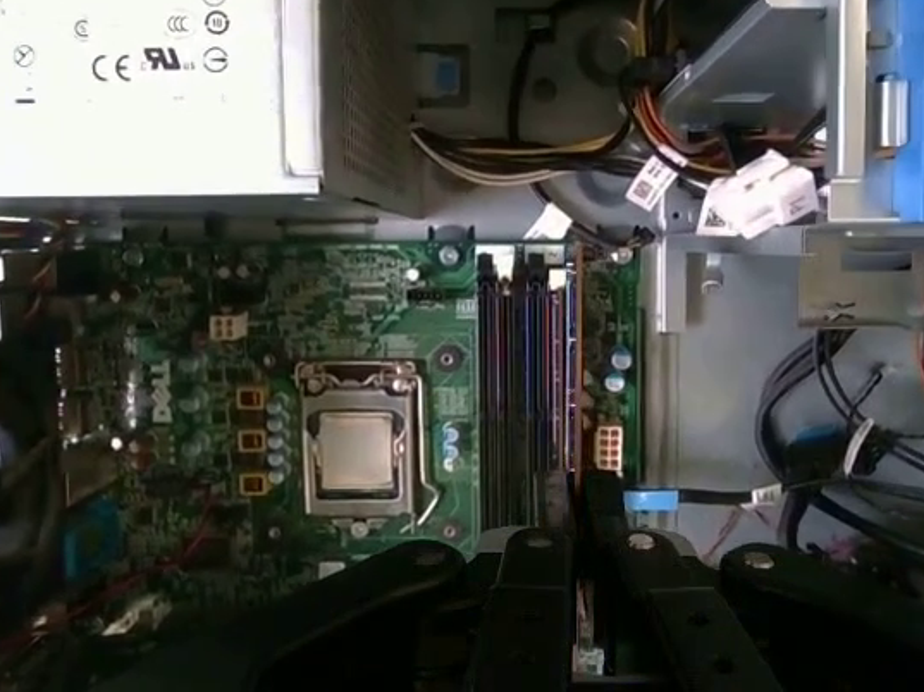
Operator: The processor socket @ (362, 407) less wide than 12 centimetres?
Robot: yes
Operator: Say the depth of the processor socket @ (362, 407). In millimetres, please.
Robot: 284 millimetres
